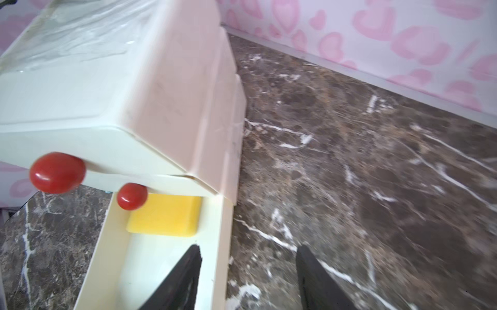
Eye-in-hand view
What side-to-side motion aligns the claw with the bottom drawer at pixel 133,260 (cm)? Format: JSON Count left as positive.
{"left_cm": 19}
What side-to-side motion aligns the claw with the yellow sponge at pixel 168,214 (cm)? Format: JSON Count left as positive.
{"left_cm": 12}
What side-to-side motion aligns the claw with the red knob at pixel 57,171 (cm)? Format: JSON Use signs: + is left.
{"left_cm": 14}
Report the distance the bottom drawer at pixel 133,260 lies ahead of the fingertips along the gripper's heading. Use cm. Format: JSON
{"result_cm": 12}
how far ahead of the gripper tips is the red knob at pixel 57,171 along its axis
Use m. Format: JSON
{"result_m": 0.05}
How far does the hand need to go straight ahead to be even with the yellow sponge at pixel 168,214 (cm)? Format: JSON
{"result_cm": 14}
